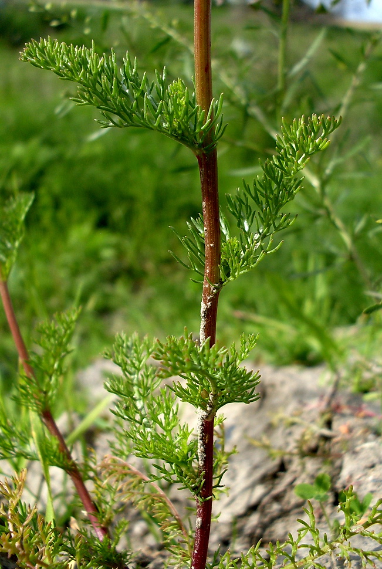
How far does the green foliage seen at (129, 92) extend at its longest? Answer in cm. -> 4.9 cm.
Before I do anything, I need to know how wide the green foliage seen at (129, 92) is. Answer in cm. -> 1.6 cm.
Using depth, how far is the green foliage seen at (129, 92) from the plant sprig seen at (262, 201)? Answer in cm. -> 4.3 cm.
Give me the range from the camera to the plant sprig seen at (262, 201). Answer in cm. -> 19.8 cm.
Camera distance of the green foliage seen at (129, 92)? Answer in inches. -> 7.2 in.
